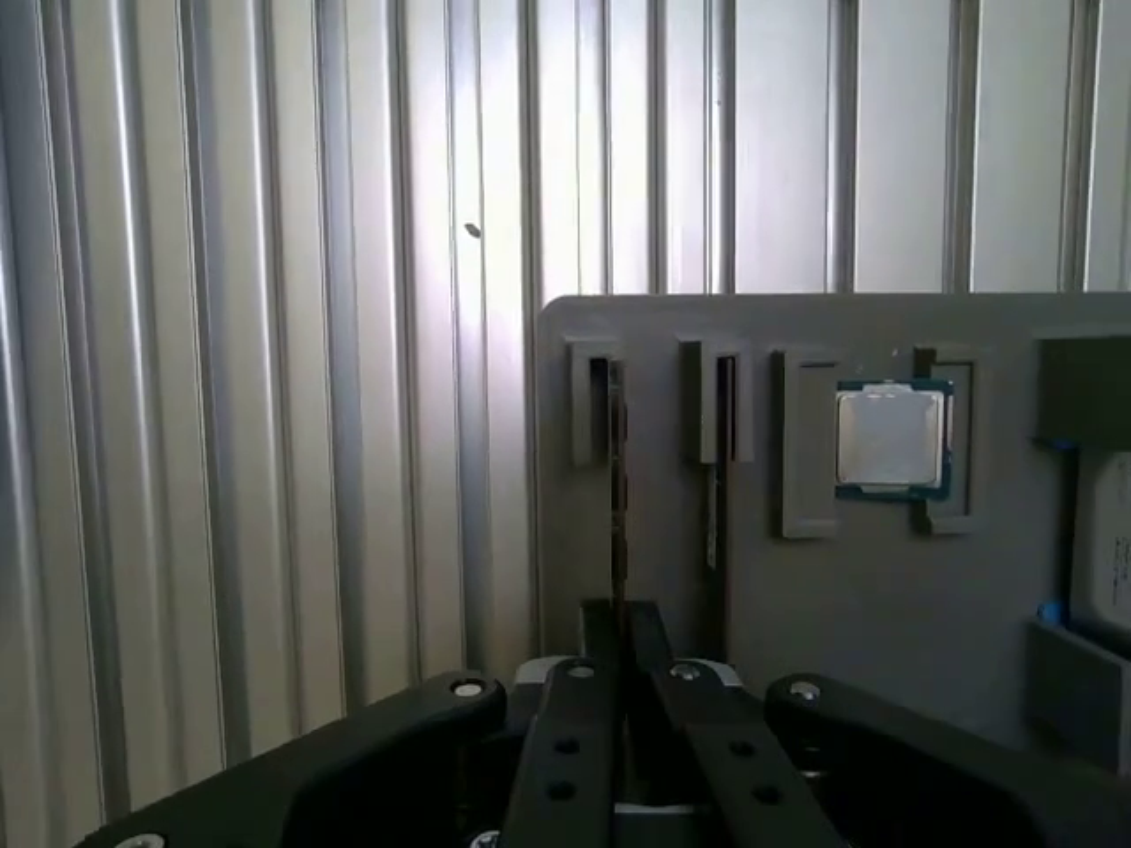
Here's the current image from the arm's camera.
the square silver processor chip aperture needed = 31 mm
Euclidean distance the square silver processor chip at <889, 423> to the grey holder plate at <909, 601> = 61 mm
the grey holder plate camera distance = 225 mm
